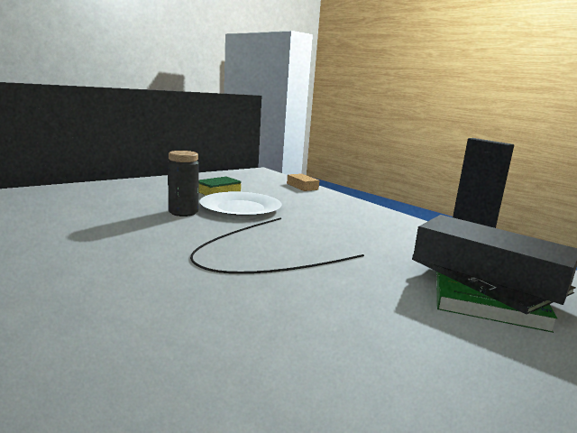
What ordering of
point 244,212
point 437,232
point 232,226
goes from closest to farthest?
point 437,232, point 232,226, point 244,212

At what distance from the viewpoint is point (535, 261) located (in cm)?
59.5

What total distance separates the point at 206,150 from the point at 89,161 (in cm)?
35.8

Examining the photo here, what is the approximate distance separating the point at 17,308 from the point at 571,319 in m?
0.753

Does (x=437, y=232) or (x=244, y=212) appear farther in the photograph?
(x=244, y=212)

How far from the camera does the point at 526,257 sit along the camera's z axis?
0.602m

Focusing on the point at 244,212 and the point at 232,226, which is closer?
the point at 232,226

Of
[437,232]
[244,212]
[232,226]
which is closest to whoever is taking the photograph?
[437,232]

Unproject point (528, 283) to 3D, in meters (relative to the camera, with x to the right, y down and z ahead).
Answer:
(0.344, 0.096, 0.607)

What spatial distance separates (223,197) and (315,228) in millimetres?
275

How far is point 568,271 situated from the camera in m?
0.572

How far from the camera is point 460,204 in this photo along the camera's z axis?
2.078m

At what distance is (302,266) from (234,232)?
0.649 ft

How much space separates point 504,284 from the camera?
0.628 m

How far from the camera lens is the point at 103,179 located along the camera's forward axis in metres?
1.234

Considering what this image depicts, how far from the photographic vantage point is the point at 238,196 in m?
1.092

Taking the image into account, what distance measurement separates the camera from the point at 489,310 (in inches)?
23.47

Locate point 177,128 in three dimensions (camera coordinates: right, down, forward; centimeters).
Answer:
(-34.0, -26.9, 133.1)

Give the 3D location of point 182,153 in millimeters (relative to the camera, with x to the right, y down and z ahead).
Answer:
(-223, -132, 914)

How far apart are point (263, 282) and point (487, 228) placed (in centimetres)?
38.2

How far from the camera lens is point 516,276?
2.020 feet

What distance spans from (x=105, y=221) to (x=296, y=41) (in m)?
2.201
